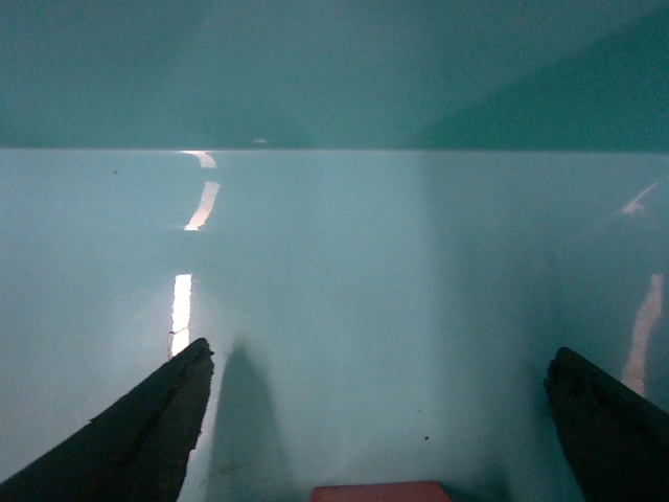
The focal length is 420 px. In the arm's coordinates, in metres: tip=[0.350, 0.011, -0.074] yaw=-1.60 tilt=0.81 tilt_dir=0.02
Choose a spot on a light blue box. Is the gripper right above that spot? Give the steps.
Light blue box: at (335, 263)
Going straight down, the gripper lands at: (377, 355)
Offset right in the picture ~ -0.012 m
Offset up in the picture ~ 0.025 m
Picture right, in the arm's axes = (cos(yaw), sin(yaw)) = (cos(-1.60), sin(-1.60)) = (-0.029, -1.000)
Picture up, in the arm's axes = (-sin(yaw), cos(yaw)) = (1.000, -0.029)
Move = offset right * picture right + offset up * picture up = -0.012 * (-0.029, -1.000) + 0.025 * (1.000, -0.029) = (0.025, 0.011) m
Goal = tip + move = (0.350, 0.011) + (0.025, 0.011) = (0.375, 0.022) m
Distance to move = sqrt(0.025**2 + 0.011**2) = 0.027 m
Lined up (within 0.02 m)? 0.027 >= 0.02, so no
